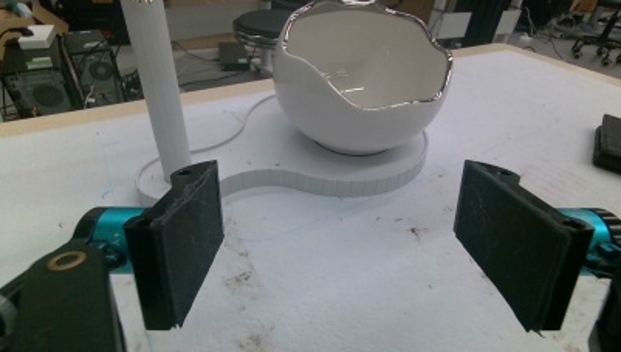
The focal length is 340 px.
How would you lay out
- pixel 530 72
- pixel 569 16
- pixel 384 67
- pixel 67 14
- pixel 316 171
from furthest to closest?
pixel 569 16 > pixel 67 14 > pixel 530 72 > pixel 384 67 > pixel 316 171

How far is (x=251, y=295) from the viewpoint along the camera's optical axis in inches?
7.25

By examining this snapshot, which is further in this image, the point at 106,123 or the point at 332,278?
the point at 106,123

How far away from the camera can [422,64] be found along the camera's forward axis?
0.909 ft

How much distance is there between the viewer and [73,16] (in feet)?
7.395

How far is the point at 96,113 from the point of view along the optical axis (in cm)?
34.1

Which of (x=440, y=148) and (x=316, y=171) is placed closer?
(x=316, y=171)

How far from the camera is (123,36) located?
2.416 meters

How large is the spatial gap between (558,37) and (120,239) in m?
4.402

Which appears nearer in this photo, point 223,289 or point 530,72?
point 223,289

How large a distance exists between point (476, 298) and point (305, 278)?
0.098 meters

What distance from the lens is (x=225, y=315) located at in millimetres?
174

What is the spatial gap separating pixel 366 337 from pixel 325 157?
0.143m

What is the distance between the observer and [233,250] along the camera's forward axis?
0.208 meters

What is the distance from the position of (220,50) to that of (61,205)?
233.1cm

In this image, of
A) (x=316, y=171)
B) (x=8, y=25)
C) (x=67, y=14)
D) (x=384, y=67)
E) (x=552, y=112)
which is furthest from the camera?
(x=67, y=14)

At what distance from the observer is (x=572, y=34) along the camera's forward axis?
3.347m

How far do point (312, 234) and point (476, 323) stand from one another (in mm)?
106

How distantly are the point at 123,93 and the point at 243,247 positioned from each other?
1.570 metres

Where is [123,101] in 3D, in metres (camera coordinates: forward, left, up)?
(1.487, 0.833, 0.331)

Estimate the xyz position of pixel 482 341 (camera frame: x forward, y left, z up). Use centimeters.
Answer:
(17.1, -8.8, -8.5)

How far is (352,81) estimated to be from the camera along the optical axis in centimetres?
31.4

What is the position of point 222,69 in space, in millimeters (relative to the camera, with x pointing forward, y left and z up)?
(2196, 576, 698)
